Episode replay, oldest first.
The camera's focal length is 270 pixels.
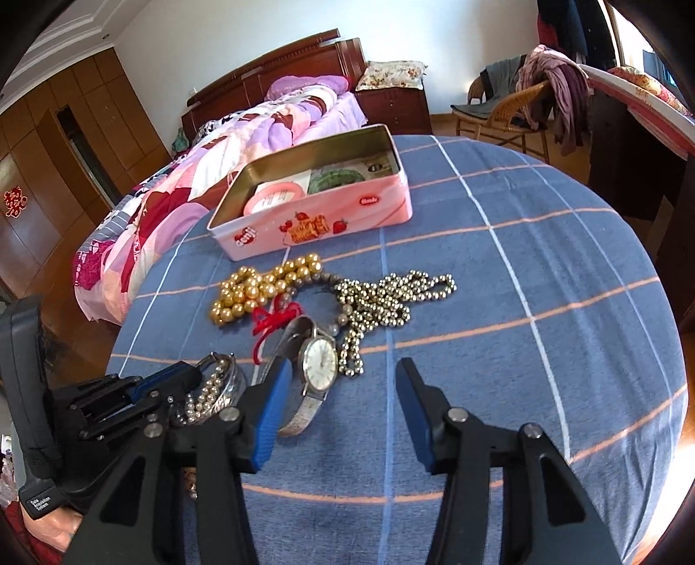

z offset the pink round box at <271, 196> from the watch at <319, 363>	18.0 centimetres.
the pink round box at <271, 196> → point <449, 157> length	22.7 centimetres.
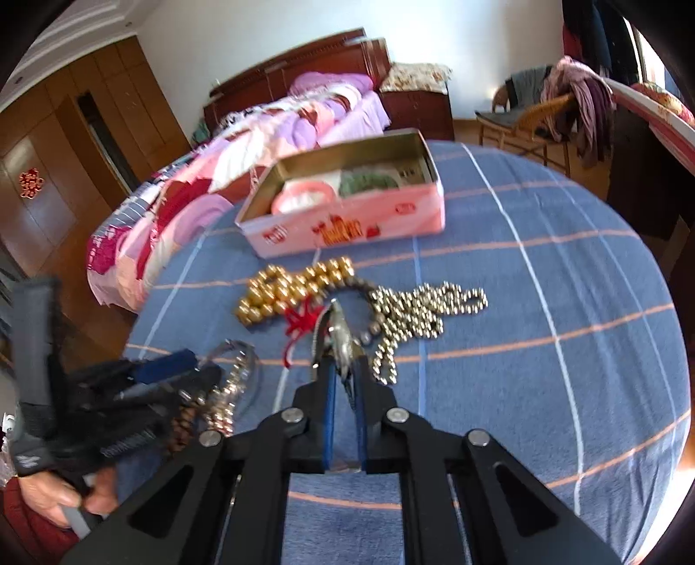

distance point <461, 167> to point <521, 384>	26.1 centimetres.
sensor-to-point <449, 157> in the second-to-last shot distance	26.7 centimetres.
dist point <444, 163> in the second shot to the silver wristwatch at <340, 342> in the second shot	28.9 centimetres.
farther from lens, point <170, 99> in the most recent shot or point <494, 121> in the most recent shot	Point <170, 99> in the most recent shot.
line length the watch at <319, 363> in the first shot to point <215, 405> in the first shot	8.9 centimetres.
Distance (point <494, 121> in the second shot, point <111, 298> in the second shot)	226.0 centimetres.
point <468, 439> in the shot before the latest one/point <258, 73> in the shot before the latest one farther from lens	Point <258, 73> in the shot before the latest one.
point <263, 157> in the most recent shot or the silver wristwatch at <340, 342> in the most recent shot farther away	Point <263, 157> in the most recent shot.
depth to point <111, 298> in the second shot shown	120.6 centimetres.
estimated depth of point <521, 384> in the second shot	12.0 centimetres.
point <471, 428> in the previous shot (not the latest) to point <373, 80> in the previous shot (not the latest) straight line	219.8 centimetres.
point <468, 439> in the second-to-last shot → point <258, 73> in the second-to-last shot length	272.5 centimetres.
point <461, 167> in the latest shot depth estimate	27.3 centimetres.
